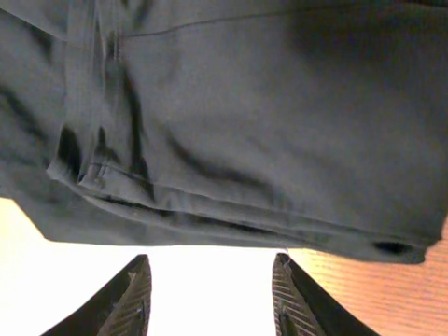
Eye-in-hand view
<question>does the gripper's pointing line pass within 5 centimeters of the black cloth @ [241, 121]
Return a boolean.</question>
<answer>True</answer>
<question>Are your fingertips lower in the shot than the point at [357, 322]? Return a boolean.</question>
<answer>False</answer>
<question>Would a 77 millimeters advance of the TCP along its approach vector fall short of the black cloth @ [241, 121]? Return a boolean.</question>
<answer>True</answer>
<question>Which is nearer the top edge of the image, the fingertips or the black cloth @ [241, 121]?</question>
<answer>The black cloth @ [241, 121]</answer>
